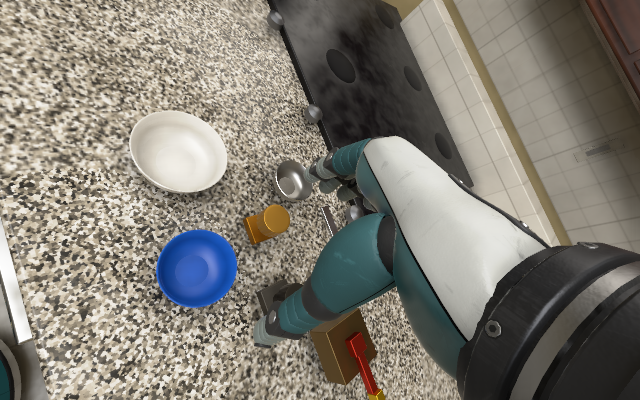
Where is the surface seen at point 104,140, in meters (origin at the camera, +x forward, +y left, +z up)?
(0.422, 0.328, 0.091)

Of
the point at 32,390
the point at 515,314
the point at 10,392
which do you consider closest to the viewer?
the point at 515,314

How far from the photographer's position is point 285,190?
23.20 inches

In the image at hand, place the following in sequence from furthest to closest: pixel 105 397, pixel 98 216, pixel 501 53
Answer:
pixel 501 53
pixel 98 216
pixel 105 397

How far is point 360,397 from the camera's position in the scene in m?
0.546

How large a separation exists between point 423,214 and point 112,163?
19.03 inches

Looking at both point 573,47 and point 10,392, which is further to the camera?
point 573,47

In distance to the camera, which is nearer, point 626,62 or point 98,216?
point 98,216

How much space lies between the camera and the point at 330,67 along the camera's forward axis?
0.815 meters

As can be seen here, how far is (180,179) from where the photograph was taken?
0.465m

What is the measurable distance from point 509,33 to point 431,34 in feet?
3.256

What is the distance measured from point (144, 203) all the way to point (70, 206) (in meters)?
0.085

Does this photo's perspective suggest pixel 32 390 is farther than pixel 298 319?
Yes

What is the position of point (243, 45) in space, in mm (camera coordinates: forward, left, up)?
(661, 182, 368)

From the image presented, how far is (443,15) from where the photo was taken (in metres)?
1.153

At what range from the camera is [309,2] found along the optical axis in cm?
86.1

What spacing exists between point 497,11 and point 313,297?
7.774 feet

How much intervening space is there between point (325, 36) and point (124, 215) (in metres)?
0.754

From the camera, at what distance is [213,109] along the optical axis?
555 millimetres

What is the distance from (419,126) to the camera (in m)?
1.047

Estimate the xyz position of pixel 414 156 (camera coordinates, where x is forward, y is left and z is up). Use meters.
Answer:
(0.116, -0.039, 0.018)

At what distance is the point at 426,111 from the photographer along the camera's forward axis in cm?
113.1

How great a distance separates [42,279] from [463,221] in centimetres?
46.5
